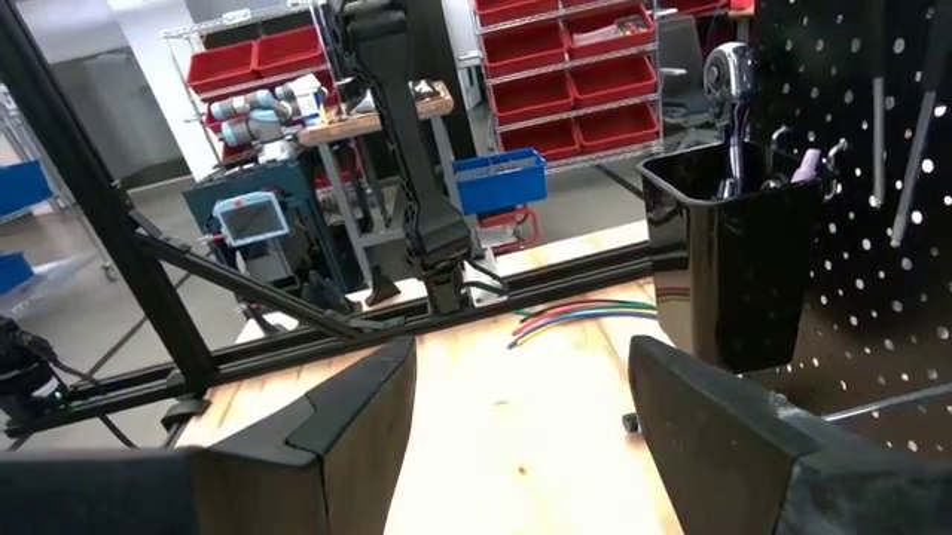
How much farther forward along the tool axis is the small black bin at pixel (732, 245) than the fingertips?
The small black bin at pixel (732, 245) is 15.6 centimetres ahead.

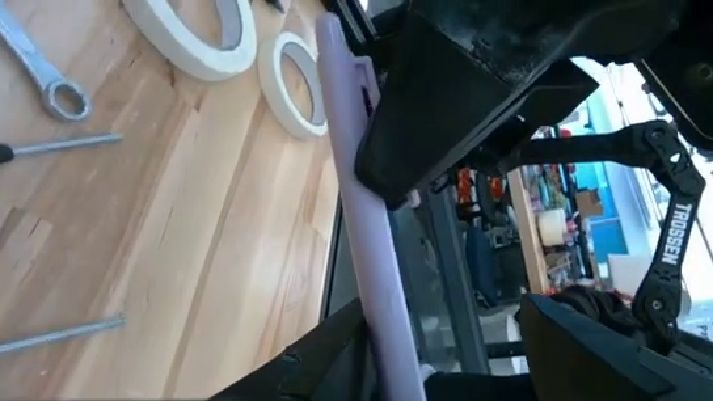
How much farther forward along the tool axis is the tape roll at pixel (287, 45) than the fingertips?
The tape roll at pixel (287, 45) is 35.4 centimetres ahead.

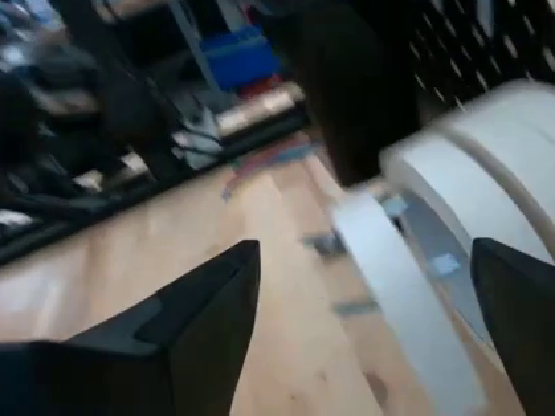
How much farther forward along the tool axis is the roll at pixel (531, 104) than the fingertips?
The roll at pixel (531, 104) is 6.8 centimetres ahead.

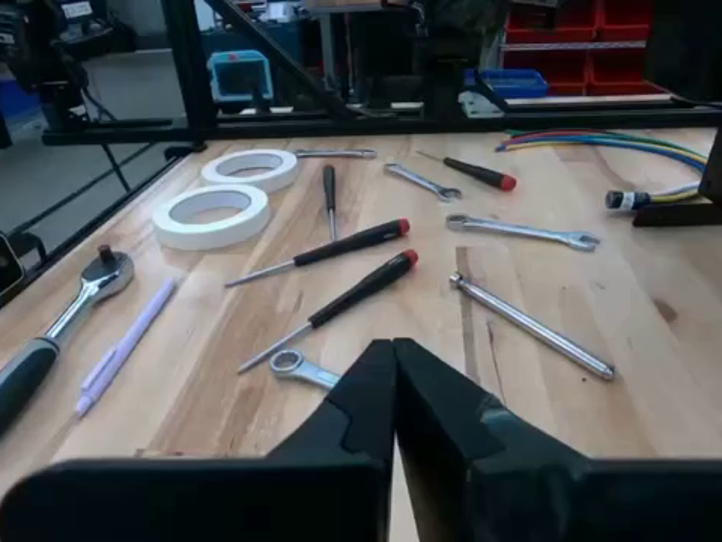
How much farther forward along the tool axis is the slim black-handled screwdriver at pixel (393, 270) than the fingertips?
The slim black-handled screwdriver at pixel (393, 270) is 25.8 centimetres ahead.

